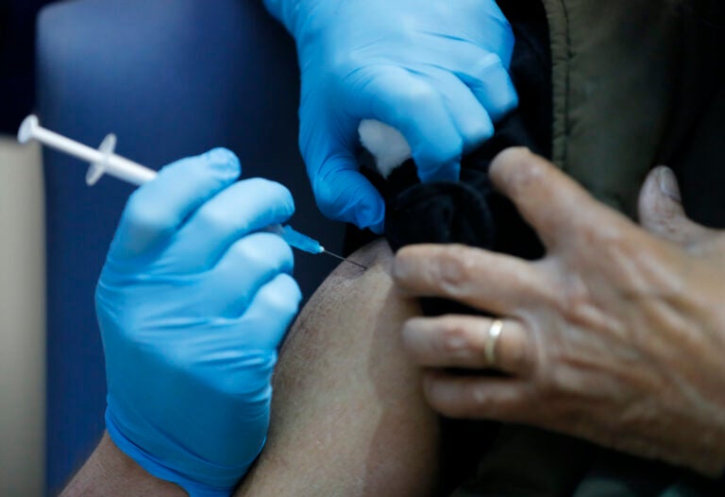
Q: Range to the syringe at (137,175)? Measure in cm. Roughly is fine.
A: 42 centimeters
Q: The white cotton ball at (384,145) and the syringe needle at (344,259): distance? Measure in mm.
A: 53 millimeters
